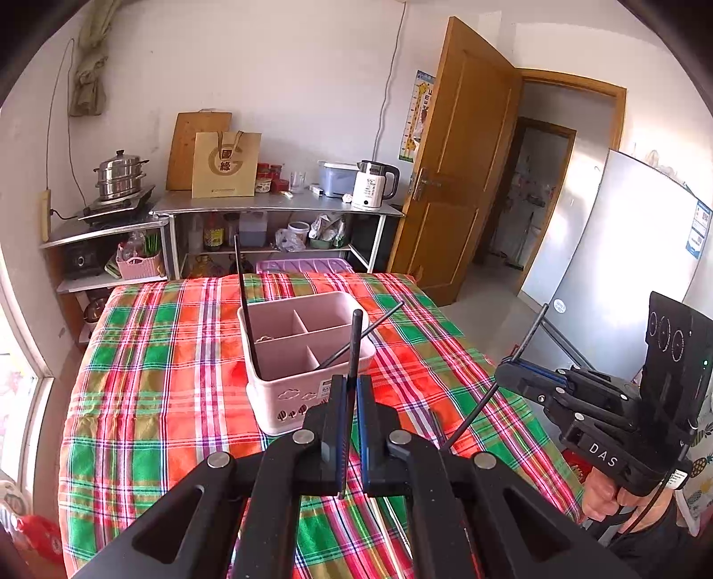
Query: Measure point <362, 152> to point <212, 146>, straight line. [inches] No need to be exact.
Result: 36 in.
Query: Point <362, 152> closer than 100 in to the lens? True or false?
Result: True.
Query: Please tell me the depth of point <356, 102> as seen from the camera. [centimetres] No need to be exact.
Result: 128 cm.
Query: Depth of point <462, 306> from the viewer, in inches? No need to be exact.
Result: 87 in.
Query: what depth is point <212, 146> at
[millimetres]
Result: 935 mm.
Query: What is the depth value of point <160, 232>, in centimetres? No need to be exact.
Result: 96 cm.
